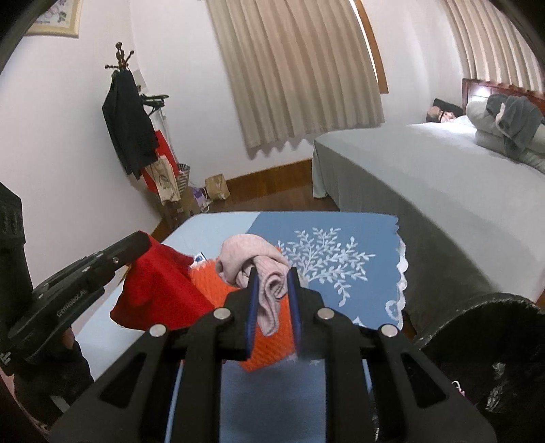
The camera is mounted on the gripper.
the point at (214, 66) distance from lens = 5.2 feet
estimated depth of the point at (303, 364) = 0.7 feet
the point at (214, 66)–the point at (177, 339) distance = 7.5 feet
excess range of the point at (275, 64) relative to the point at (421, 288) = 3.5 feet
